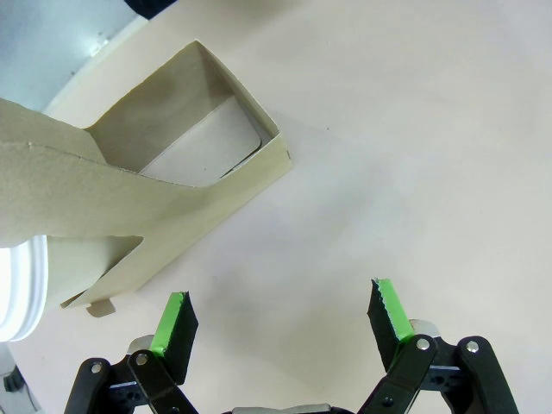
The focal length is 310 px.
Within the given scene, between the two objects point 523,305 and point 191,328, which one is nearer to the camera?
point 191,328

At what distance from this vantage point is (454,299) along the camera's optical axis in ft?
0.713

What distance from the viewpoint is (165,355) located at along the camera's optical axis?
93 mm

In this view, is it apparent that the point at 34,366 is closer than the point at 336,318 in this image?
No

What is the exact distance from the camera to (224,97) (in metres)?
0.250

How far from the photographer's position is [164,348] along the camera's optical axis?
9.5cm

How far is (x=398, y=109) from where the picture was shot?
0.777ft

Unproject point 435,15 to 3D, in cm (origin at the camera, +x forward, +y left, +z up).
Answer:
(23.8, -15.9, 19.4)

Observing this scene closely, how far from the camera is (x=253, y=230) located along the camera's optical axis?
0.804 feet

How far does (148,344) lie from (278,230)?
6.06 inches

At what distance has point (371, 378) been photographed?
0.221 m

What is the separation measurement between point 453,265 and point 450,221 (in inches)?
1.39

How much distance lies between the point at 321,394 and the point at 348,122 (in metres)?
0.224

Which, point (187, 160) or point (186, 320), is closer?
point (186, 320)

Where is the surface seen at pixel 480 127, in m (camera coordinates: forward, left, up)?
(0.225, -0.179, 0.073)

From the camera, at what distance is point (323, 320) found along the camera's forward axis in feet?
0.759

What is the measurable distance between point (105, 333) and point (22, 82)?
1996 mm
